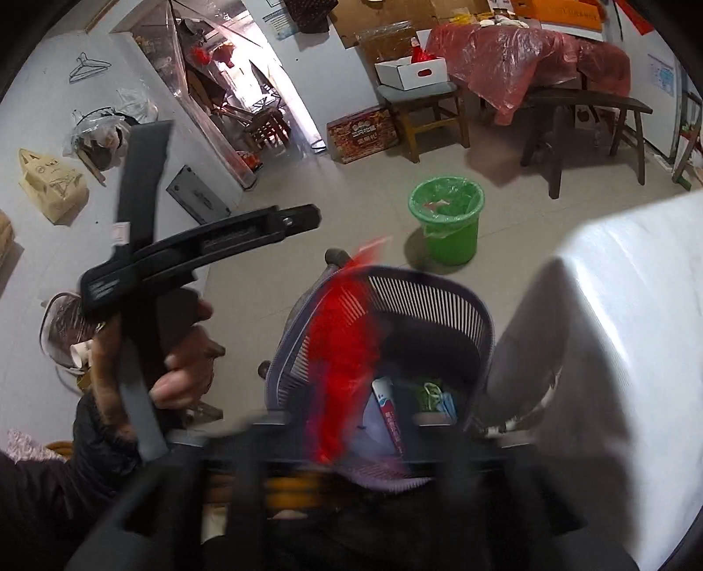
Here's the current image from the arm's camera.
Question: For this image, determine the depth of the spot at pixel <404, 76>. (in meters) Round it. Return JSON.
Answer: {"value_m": 0.99}

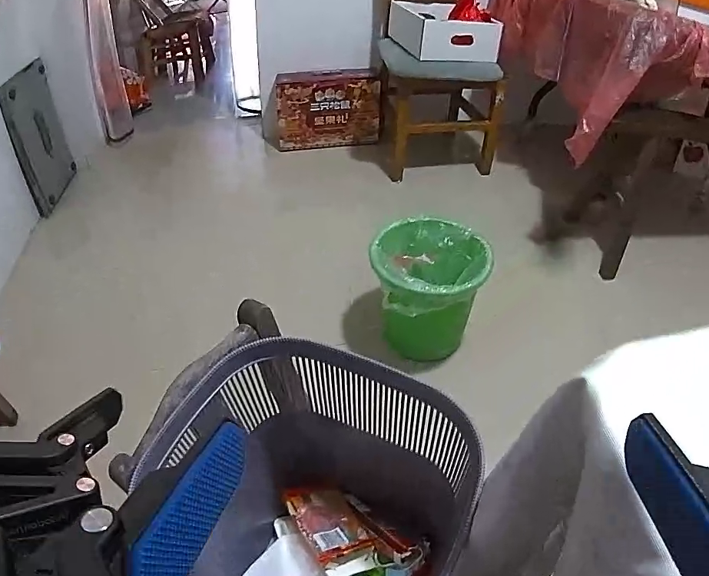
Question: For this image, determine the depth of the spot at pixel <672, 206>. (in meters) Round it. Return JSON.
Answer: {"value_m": 1.58}

